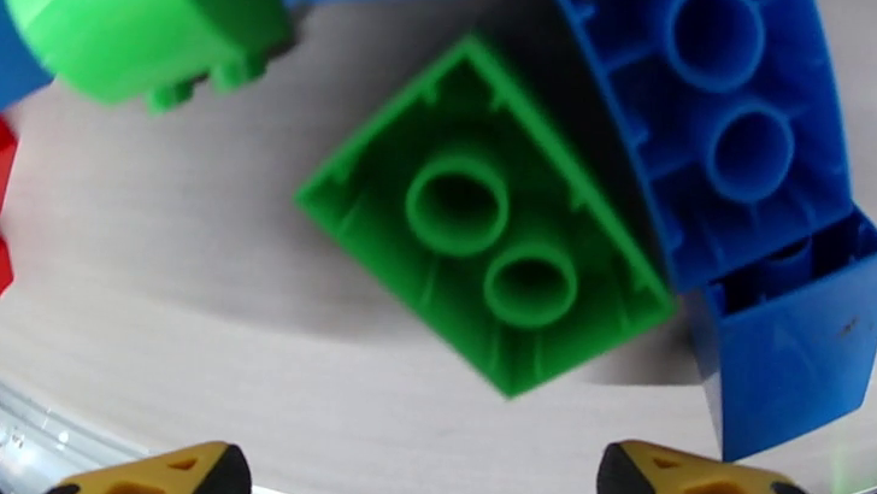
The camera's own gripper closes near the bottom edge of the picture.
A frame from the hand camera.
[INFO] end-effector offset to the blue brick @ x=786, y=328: Right by 0.05 m / up by 0.05 m / back by 0.01 m.
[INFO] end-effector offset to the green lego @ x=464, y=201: Right by 0.00 m / up by 0.06 m / forward by 0.01 m.
